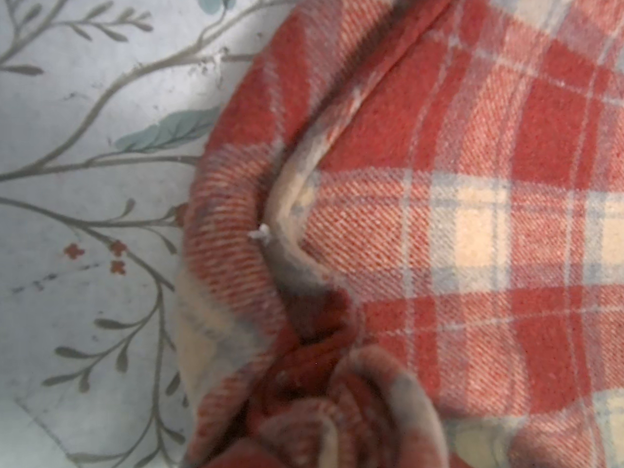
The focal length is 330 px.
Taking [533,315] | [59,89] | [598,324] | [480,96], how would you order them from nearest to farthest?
[59,89], [480,96], [533,315], [598,324]

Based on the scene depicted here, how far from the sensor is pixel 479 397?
0.127 meters

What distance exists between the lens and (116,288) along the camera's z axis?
0.094 meters

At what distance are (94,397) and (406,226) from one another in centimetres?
10.4

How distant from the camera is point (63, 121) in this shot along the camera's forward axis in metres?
0.087

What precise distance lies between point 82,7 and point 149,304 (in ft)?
0.237

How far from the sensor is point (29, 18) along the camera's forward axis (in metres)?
0.084

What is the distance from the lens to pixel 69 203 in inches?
3.52

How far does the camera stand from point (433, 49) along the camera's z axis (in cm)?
10.6

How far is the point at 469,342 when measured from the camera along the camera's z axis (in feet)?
0.409

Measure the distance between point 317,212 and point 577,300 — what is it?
145 mm

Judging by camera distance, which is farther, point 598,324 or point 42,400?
point 598,324

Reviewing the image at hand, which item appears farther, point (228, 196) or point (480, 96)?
point (480, 96)

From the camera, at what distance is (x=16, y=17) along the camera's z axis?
0.083 metres

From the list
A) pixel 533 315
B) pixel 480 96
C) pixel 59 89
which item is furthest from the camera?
pixel 533 315

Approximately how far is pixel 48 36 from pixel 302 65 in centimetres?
6.1

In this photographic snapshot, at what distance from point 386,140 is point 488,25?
0.184 feet

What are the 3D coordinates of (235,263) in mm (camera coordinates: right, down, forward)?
(-20, 8, 90)

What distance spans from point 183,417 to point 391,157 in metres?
0.101

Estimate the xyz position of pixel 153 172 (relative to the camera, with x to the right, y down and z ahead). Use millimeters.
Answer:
(-43, -16, 95)

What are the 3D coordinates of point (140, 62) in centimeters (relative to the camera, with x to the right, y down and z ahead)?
(-4.5, -4.2, 9.1)

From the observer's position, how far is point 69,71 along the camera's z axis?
87mm
